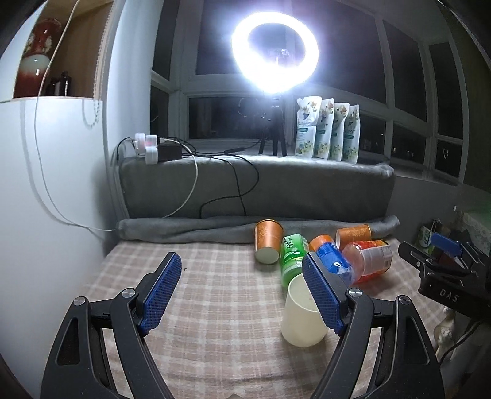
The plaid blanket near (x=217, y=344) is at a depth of 216 mm.
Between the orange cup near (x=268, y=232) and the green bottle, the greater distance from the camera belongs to the orange cup.
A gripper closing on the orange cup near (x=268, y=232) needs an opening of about 56 mm.
